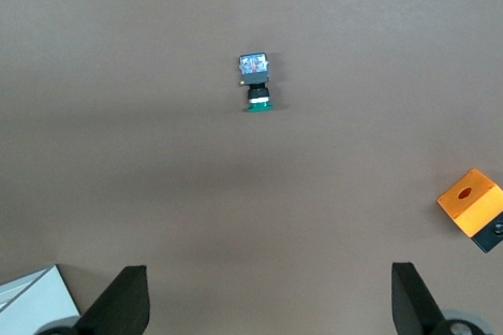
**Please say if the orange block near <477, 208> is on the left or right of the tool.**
Pretty sure it's right.

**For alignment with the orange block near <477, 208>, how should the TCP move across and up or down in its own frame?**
Move 0.246 m right and 0.096 m down.

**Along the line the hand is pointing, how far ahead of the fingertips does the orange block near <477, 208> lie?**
Approximately 0.355 m.

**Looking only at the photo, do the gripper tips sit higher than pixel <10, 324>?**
Yes.

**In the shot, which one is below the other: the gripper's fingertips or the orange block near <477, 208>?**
The gripper's fingertips appear below the orange block near <477, 208> in the shot.

